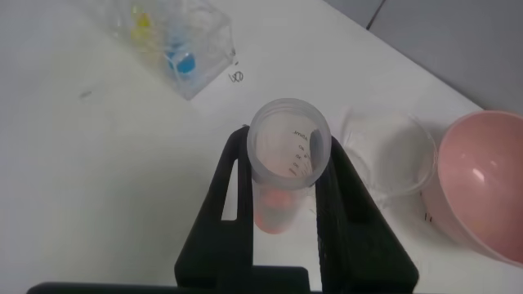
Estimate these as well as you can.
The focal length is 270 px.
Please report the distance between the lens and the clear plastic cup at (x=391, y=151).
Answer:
Approx. 32.5 cm.
